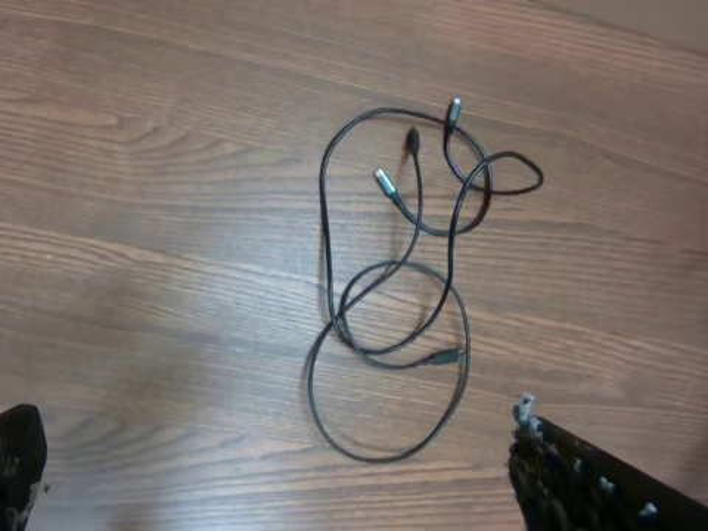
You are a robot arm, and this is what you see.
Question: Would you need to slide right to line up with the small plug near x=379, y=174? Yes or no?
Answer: Yes

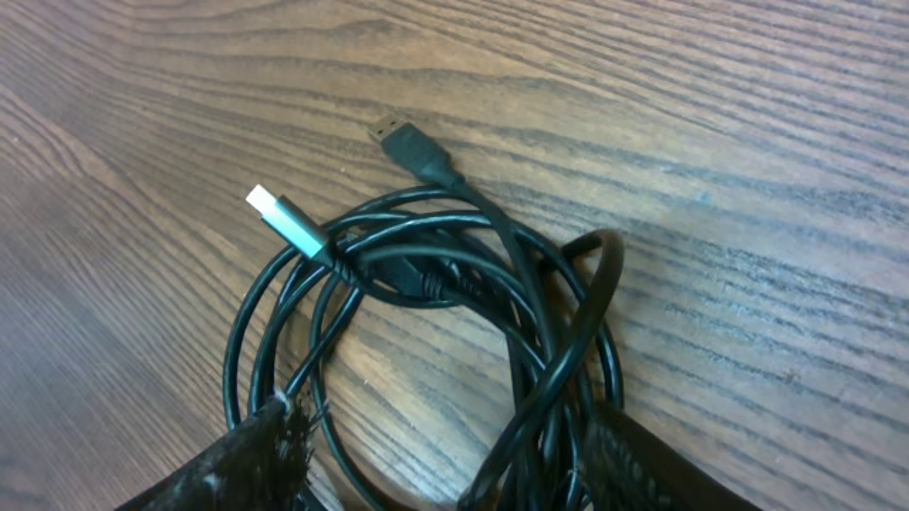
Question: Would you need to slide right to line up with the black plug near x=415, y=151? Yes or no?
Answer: No

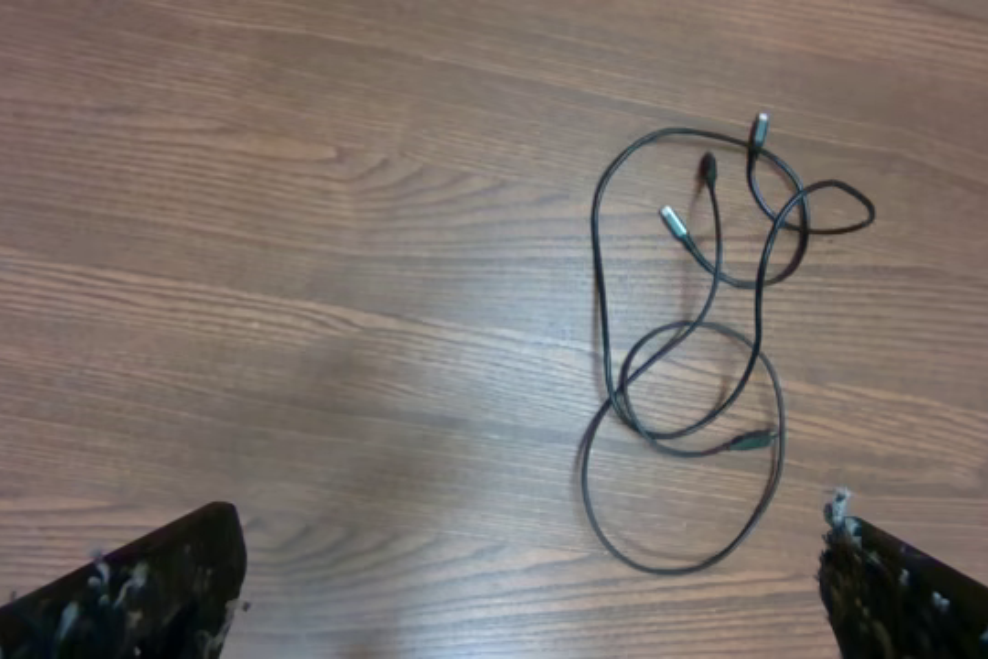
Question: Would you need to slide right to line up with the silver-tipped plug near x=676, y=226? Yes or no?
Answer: Yes

